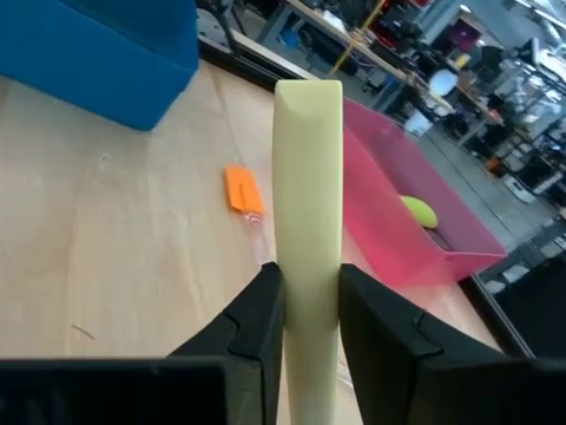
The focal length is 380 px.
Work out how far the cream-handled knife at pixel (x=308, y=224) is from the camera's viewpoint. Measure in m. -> ~0.100 m
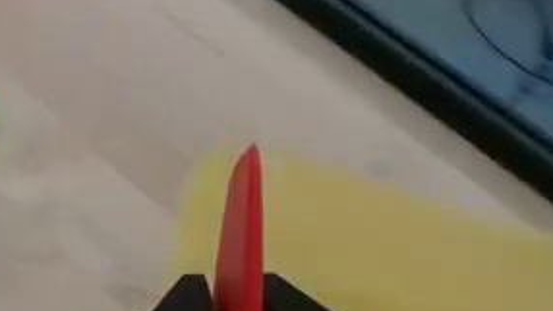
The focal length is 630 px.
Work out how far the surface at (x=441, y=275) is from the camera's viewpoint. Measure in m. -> ~0.315 m
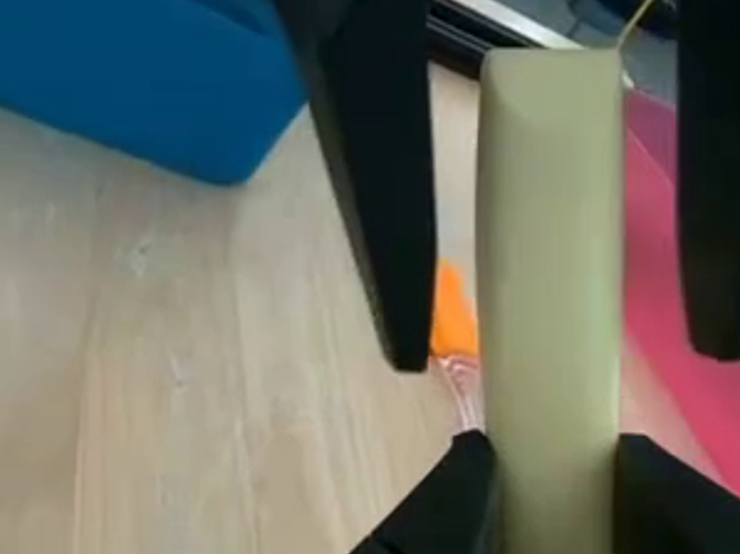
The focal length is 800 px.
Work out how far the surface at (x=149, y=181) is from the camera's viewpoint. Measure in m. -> ~0.308 m
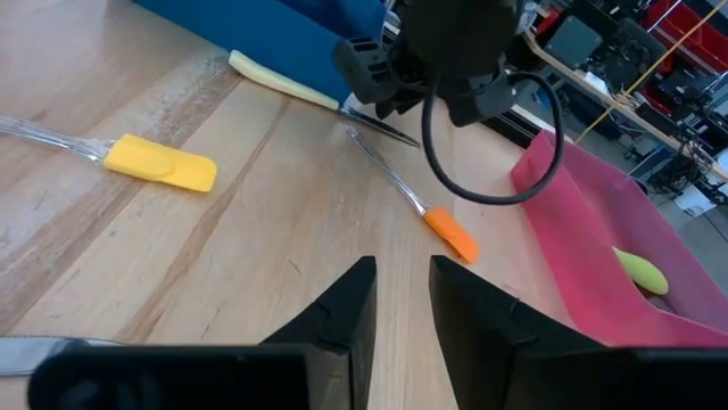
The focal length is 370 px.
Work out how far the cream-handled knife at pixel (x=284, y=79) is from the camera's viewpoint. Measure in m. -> ~0.348 m
